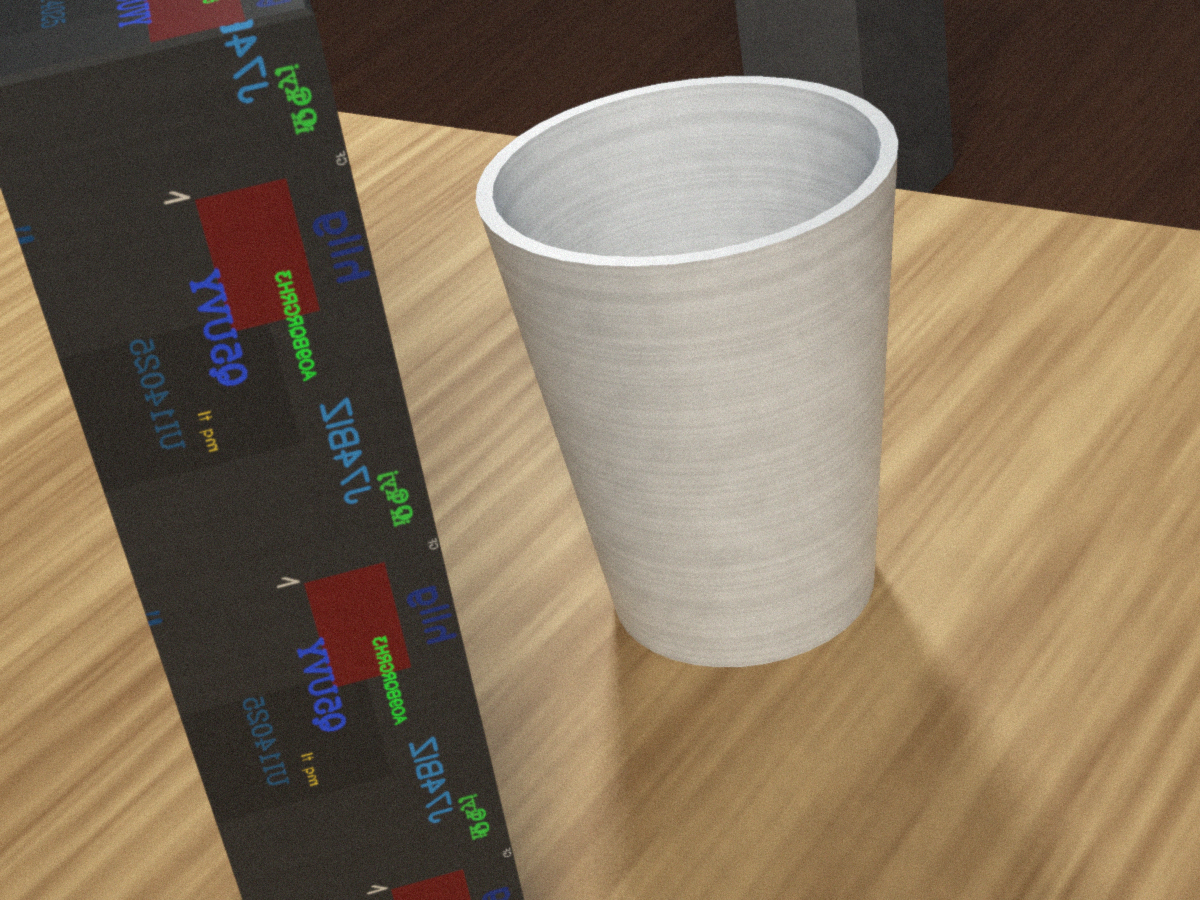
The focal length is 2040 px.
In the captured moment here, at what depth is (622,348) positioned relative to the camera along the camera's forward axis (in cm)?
34.9

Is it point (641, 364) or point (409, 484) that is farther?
point (641, 364)

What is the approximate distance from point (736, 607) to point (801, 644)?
18 millimetres

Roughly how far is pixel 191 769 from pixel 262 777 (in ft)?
0.40

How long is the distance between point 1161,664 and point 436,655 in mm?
162

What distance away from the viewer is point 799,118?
0.39m

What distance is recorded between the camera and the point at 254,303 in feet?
0.80

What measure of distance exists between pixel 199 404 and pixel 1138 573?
0.22 metres

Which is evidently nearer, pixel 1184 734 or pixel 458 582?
pixel 1184 734

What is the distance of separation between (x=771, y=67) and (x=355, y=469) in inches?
66.92

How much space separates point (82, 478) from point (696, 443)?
0.19 m

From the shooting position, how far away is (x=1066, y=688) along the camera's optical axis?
0.38 m

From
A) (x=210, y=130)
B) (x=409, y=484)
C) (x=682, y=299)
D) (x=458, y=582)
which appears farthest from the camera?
(x=458, y=582)

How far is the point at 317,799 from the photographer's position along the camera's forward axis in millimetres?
282

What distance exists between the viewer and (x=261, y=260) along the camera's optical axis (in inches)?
9.45

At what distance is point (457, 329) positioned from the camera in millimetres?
525

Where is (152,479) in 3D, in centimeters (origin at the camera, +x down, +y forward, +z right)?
(0.4, 25.1, -5.5)

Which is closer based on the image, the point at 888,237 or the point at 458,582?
the point at 888,237

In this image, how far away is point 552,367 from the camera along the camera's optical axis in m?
0.36

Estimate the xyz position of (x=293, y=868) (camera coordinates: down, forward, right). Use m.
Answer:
(0.059, 0.287, -0.043)

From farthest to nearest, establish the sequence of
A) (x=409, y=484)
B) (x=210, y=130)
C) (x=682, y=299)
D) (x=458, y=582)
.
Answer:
(x=458, y=582)
(x=682, y=299)
(x=409, y=484)
(x=210, y=130)

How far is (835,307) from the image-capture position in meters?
0.35

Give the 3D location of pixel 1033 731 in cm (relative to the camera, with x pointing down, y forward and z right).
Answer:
(5.1, 36.7, 7.8)
